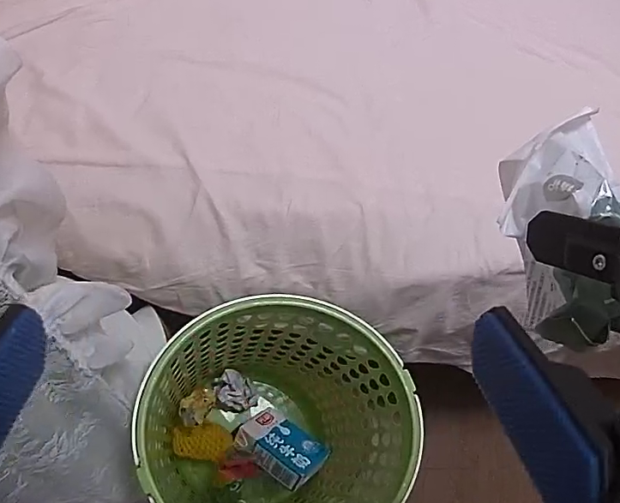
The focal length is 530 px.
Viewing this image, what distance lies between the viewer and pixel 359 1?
2.412ft

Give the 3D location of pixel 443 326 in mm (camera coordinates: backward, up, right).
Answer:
(-635, -94, 165)

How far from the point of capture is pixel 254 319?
0.532 m

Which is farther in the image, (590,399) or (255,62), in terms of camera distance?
(255,62)

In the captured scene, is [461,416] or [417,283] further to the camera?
[461,416]

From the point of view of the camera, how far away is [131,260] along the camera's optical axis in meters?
0.558

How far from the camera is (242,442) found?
0.656m

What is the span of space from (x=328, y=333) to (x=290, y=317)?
0.147ft

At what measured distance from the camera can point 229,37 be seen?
660 millimetres

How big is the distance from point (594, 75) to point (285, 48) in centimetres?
53.5

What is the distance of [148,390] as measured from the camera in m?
0.442

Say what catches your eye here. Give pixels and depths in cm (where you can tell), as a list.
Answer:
- small blue carton (282, 451): 64.2 cm
- packet (557, 197): 18.0 cm
- pink bed (310, 26): 69.4 cm
- green mesh trash basket (356, 349)

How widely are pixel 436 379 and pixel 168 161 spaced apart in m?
0.756

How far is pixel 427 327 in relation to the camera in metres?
0.631

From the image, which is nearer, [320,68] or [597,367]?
[320,68]

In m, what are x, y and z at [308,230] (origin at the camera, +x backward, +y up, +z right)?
(-0.579, 0.022, -0.002)

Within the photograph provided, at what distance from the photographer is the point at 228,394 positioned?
0.675 m

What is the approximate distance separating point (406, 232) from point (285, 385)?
28.7cm
